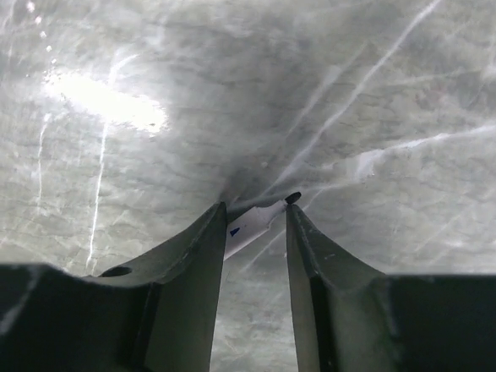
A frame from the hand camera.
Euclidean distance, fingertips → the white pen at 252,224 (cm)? Around 0.7 cm to the white pen at 252,224.
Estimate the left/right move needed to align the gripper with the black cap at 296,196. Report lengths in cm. Approximately 1.8 cm to the right.
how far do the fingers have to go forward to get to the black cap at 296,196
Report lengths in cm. Around 0.8 cm forward.
